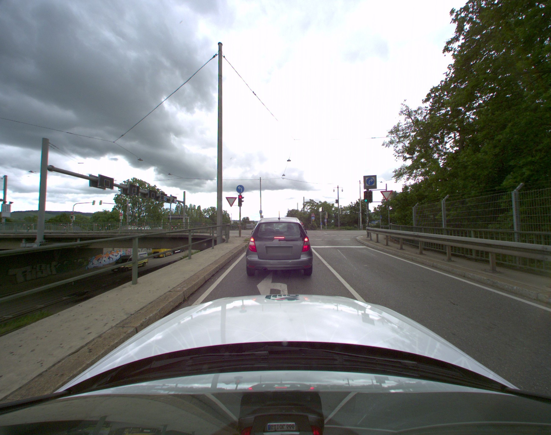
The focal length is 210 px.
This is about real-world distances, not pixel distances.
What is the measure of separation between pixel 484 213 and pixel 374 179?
21.1ft

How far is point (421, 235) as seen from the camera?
305 inches

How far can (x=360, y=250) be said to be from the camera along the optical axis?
9481 mm

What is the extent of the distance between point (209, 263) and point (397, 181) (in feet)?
65.5

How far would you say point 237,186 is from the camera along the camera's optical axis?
1549cm

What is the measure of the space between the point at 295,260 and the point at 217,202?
312 inches

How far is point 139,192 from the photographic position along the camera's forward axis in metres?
28.3

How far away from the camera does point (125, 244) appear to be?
18272 mm

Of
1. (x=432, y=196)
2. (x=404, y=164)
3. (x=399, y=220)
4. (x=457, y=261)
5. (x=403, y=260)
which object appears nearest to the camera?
(x=457, y=261)

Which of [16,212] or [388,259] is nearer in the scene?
[388,259]

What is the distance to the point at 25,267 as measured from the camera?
90.0ft

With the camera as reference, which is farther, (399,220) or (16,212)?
(16,212)

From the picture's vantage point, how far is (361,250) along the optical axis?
948 centimetres

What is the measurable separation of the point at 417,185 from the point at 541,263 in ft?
44.7

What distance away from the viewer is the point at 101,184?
71.8 ft

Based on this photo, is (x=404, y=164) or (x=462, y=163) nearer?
(x=462, y=163)

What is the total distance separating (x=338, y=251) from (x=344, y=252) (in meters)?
0.55

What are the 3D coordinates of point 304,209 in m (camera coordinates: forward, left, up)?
(75.12, -9.15, 2.51)

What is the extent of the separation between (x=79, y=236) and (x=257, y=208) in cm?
2954

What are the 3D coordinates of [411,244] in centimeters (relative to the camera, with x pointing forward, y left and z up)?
(1026, -659, -140)

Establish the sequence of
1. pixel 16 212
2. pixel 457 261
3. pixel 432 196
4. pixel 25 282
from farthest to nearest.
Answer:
pixel 16 212 → pixel 25 282 → pixel 432 196 → pixel 457 261

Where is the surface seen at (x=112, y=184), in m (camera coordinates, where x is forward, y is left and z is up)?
(23.26, 18.79, 3.57)

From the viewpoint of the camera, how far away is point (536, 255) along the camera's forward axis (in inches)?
166
